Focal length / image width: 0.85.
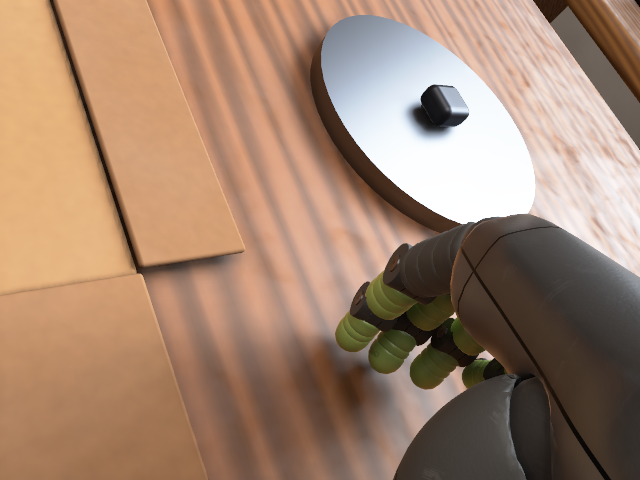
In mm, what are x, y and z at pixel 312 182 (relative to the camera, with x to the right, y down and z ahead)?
(-4, -27, 261)

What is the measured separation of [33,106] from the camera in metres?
0.20

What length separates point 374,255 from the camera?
25.7cm

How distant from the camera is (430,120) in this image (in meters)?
0.32

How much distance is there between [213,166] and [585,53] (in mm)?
2632

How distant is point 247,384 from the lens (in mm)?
192

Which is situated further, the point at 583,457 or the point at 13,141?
the point at 13,141

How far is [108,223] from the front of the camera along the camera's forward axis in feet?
0.62

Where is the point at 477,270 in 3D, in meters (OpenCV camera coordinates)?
(0.035, 0.007, 0.123)

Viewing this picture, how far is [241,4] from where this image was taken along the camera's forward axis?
0.997 ft

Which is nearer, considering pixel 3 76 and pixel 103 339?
pixel 103 339

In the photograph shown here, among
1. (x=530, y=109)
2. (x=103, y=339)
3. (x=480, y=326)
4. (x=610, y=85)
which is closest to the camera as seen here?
(x=480, y=326)

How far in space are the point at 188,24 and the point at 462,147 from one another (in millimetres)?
167

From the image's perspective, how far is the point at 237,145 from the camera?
0.25 metres

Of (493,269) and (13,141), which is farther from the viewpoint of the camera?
(13,141)

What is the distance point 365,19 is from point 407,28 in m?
0.04

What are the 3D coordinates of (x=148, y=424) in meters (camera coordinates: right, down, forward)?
(-0.050, 0.054, 0.161)

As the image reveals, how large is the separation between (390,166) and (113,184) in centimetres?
13.8

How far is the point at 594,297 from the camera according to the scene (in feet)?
0.31

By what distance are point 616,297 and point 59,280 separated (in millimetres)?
153

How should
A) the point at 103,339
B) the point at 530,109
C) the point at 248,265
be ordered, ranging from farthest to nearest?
the point at 530,109, the point at 248,265, the point at 103,339

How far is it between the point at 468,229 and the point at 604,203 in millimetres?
322

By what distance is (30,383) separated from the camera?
150 millimetres
